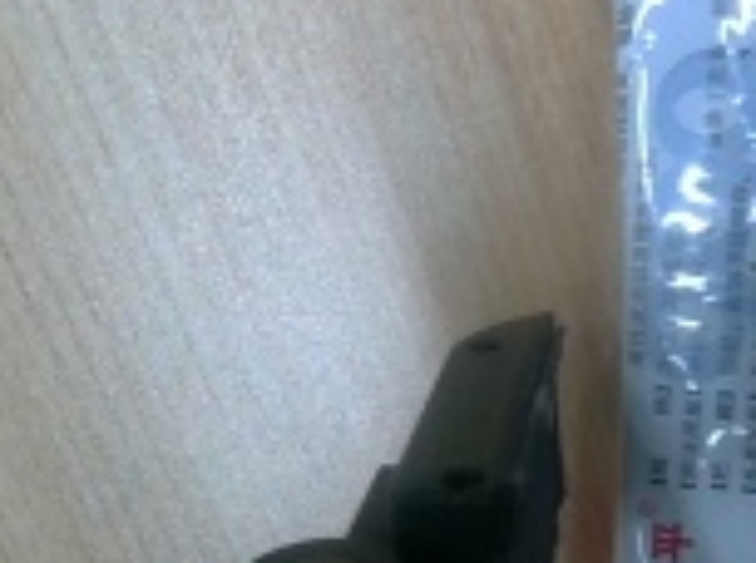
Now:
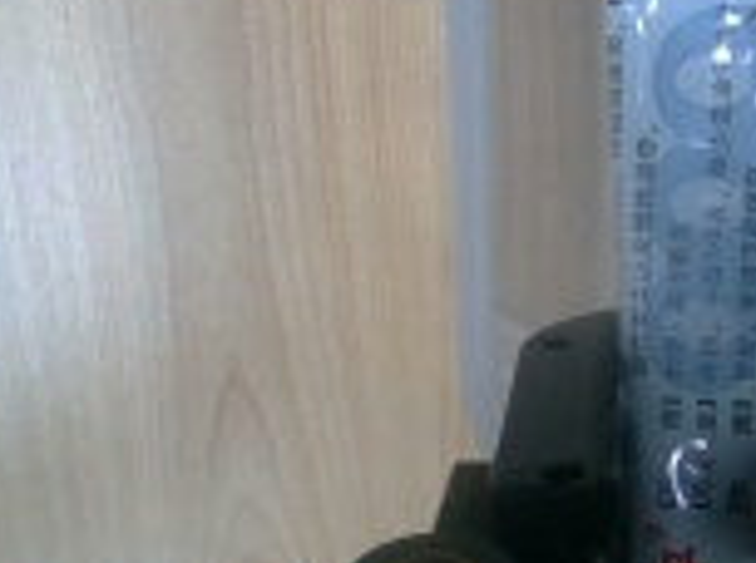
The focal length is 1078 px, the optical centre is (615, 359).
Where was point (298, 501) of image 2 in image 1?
out of view
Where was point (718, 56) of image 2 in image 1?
moved
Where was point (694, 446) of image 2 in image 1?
moved
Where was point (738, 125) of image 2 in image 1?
moved
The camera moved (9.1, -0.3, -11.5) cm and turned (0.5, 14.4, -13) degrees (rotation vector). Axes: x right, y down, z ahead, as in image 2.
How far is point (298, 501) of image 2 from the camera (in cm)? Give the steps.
Match in image 1: out of view, so can't triangulate
Estimated depth ≈ 25.2 cm
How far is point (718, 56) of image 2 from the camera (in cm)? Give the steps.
Match in image 1: it moved, so can't triangulate
Estimated depth ≈ 8.1 cm
